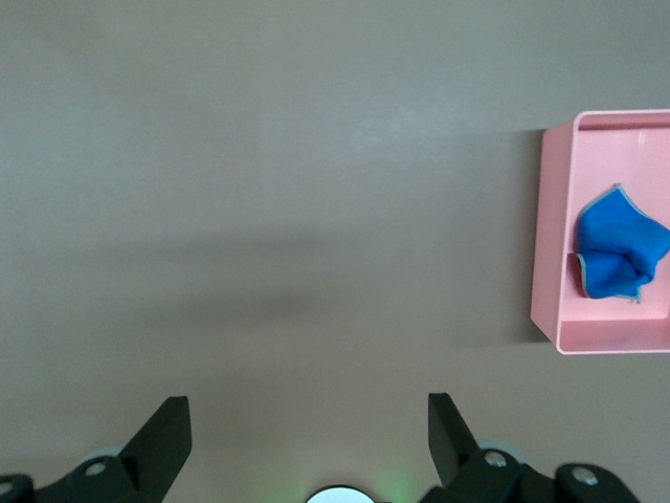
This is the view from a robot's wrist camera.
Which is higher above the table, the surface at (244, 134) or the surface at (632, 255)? the surface at (632, 255)
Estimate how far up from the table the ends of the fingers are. approx. 0.475 metres
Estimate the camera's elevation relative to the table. approx. 0.624 metres
